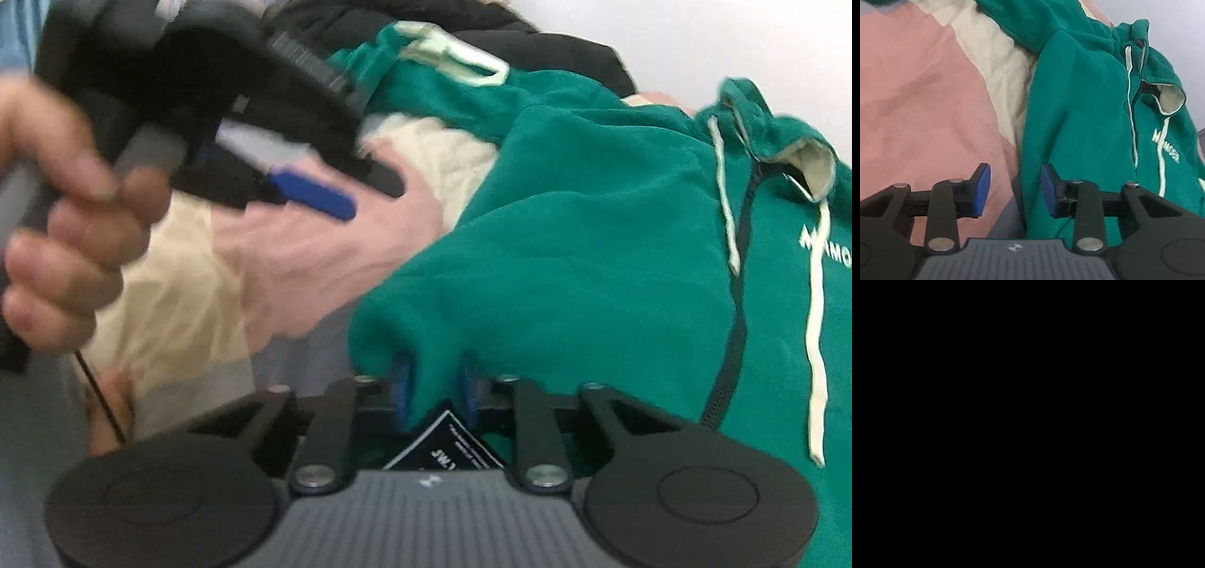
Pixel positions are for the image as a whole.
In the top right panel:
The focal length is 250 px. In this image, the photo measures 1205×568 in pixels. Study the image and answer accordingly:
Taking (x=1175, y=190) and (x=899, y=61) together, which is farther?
(x=1175, y=190)

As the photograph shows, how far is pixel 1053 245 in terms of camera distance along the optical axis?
0.066 meters

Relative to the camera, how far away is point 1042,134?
25.3cm

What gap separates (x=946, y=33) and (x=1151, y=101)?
1.586 feet

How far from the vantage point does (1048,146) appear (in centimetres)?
25.5

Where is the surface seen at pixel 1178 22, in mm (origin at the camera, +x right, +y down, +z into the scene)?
(899, -682, 1219)

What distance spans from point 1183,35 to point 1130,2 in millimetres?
398

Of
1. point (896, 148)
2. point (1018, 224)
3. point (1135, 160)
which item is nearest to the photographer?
point (896, 148)

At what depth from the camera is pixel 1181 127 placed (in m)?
0.561

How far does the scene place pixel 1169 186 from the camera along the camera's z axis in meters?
0.427

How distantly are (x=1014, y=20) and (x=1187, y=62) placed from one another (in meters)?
1.508

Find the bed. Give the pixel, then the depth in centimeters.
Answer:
(881, 101), 17.1 centimeters

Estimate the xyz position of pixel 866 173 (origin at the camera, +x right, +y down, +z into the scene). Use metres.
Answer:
(-0.114, 0.026, 0.147)

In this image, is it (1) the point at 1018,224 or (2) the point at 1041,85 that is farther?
(2) the point at 1041,85

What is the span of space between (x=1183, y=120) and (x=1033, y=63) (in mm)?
444

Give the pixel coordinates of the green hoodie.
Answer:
(1084, 88)

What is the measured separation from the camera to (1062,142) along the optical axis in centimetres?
26.2

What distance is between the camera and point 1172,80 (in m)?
0.508

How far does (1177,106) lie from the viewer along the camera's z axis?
0.522 m
